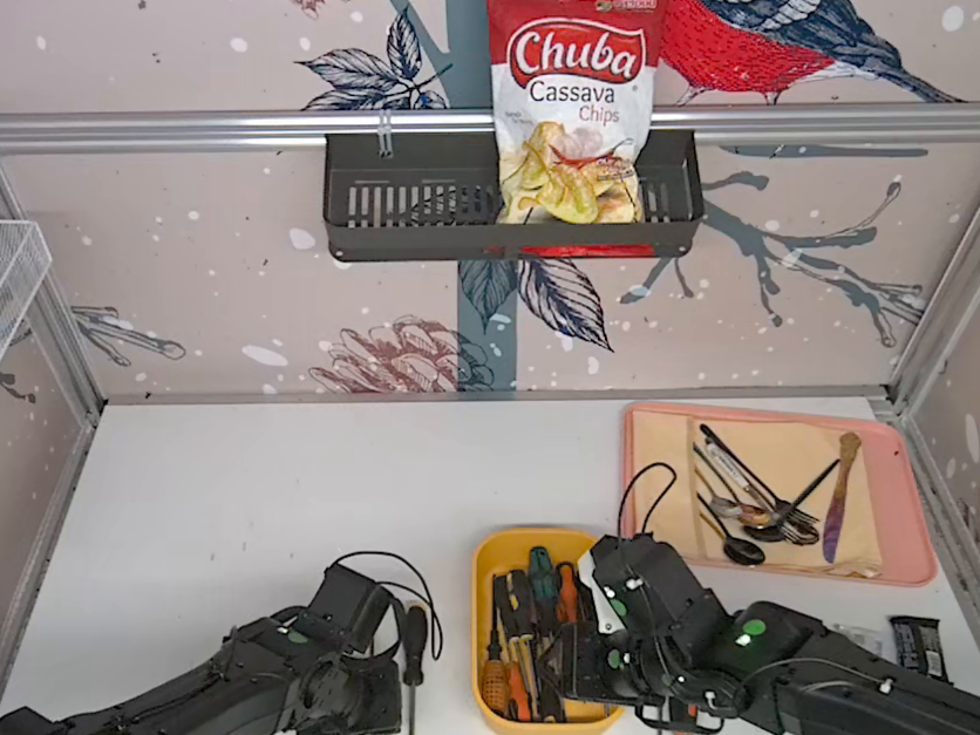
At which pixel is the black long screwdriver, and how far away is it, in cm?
(415, 642), 94.9 cm
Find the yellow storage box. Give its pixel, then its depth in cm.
(529, 584), 99.6 cm
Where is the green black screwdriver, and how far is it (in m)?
(544, 603), 0.980 m
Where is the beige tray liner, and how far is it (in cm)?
(729, 490), 111.3 cm
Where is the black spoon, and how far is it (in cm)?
(739, 551), 103.7 cm
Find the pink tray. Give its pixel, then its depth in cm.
(793, 495), 111.2 cm
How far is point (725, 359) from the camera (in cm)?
123.7
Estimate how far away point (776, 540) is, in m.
1.059
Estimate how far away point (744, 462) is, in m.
1.146
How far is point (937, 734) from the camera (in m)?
0.497
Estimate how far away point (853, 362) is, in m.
1.243
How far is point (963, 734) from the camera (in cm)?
48.9
